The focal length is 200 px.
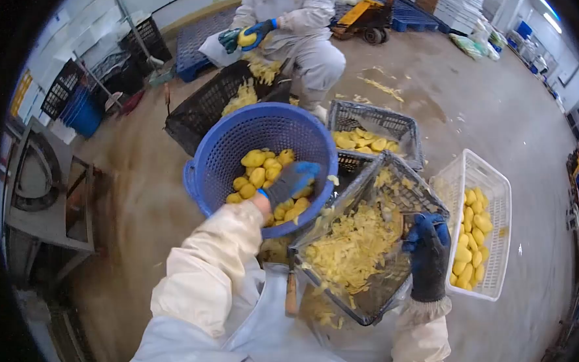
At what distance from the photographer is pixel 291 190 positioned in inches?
17.20

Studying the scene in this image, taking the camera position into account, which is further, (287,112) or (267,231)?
(287,112)

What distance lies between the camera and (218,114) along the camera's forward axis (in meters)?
1.077

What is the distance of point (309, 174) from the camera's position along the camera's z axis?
46.6cm

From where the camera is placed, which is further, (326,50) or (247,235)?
(326,50)

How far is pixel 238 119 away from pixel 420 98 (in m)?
1.418

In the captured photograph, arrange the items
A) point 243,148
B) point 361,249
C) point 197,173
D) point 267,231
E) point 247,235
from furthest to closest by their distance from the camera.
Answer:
1. point 243,148
2. point 361,249
3. point 197,173
4. point 267,231
5. point 247,235

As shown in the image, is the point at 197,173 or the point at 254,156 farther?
the point at 254,156

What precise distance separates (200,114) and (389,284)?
3.870ft

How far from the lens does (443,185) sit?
2.528ft

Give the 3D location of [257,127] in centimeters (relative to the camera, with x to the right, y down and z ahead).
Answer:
(-12.7, -21.4, 77.5)

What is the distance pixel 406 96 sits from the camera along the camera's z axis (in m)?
1.227

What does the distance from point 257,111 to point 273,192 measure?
1.334ft

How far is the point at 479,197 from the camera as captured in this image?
721 millimetres

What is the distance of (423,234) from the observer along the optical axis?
25.4 centimetres

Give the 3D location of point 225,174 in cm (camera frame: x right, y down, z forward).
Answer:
(-27.0, -3.0, 82.1)

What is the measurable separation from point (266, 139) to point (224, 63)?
50.4 centimetres

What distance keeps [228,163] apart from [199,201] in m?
0.304

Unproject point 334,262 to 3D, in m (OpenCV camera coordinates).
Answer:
(0.168, 0.309, 0.711)

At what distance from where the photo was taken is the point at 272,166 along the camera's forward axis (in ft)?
2.833

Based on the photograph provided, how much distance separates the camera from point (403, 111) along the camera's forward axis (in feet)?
3.819

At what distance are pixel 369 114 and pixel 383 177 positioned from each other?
349 mm

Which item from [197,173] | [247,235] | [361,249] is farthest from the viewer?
[361,249]
